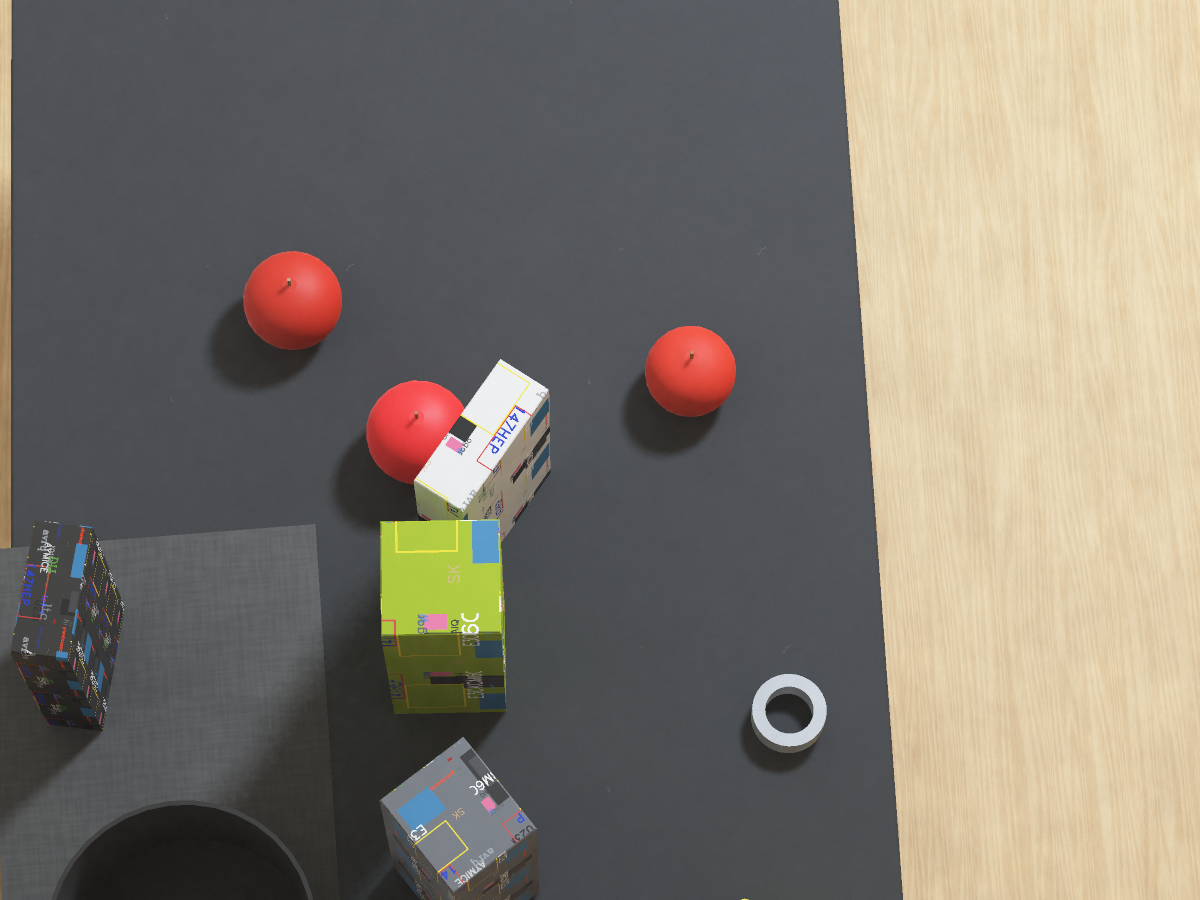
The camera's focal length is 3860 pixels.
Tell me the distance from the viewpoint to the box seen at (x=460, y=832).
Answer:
2.34m.
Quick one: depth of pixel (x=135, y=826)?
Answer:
2.46m.
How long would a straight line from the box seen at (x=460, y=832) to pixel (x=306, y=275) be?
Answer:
0.44m.
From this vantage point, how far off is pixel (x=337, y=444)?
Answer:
2.62m.
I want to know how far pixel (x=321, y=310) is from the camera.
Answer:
2.59m.
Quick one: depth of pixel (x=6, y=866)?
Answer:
2.52m.
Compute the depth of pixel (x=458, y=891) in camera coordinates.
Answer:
2.33m.
